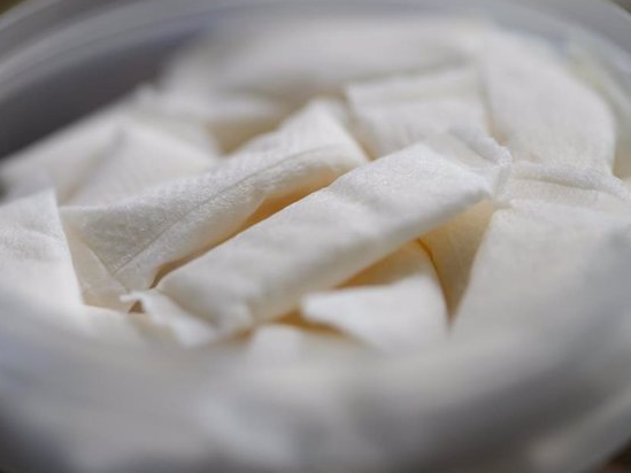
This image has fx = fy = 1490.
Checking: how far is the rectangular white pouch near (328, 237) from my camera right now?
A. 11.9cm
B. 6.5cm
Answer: A
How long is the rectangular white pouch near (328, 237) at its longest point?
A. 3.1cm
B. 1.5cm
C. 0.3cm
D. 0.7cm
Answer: A
